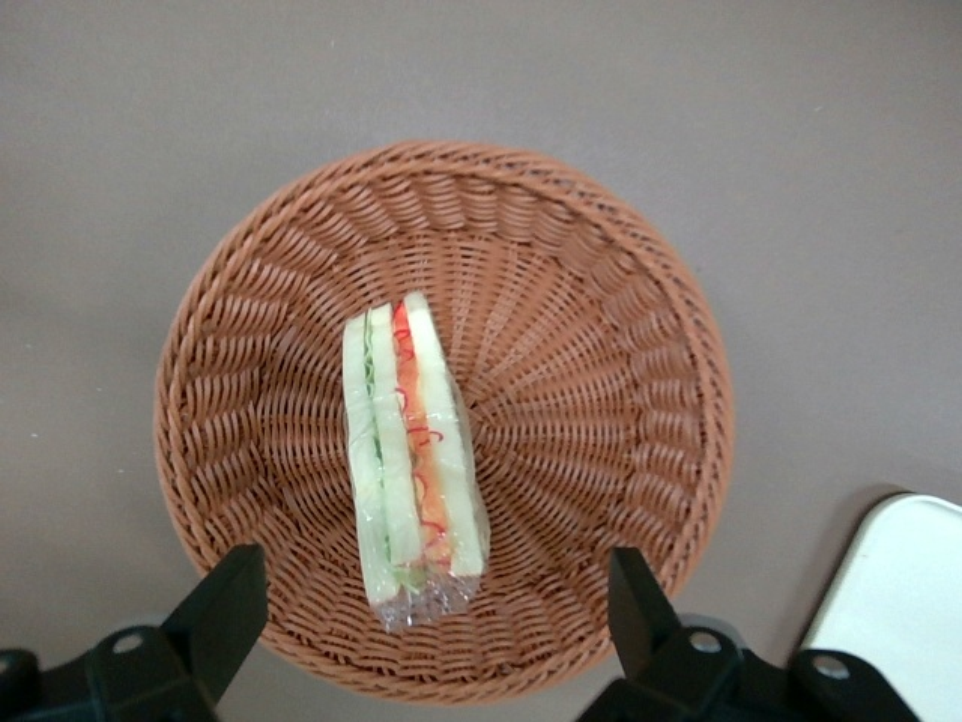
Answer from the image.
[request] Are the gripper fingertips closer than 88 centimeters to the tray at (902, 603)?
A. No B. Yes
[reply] B
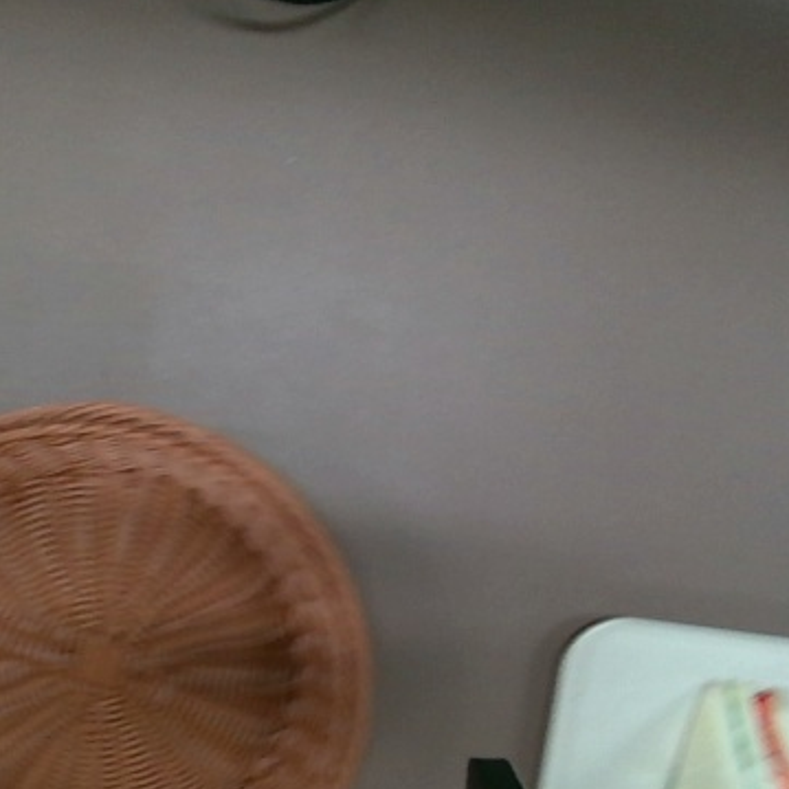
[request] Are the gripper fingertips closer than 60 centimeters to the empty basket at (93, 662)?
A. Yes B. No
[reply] A
